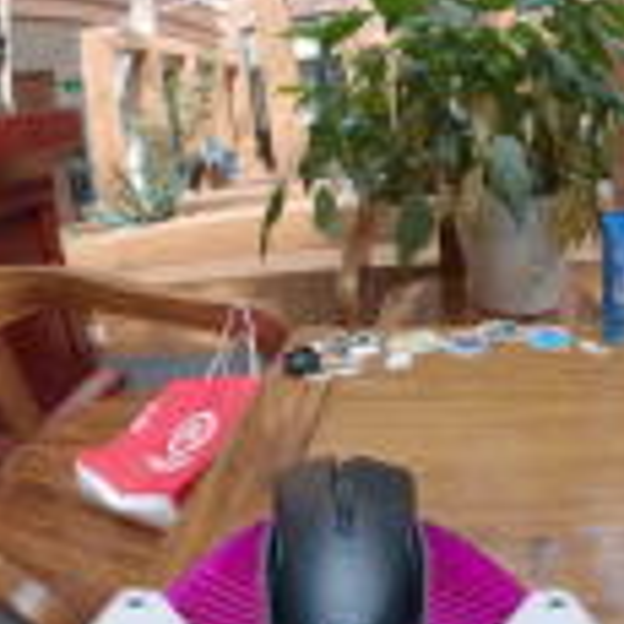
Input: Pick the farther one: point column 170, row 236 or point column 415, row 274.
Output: Point column 170, row 236
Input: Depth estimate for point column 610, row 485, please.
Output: 0.30 meters
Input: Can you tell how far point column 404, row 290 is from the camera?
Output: 1.26 meters
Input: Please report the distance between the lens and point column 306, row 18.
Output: 5.85 meters
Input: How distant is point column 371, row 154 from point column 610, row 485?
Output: 0.90 meters
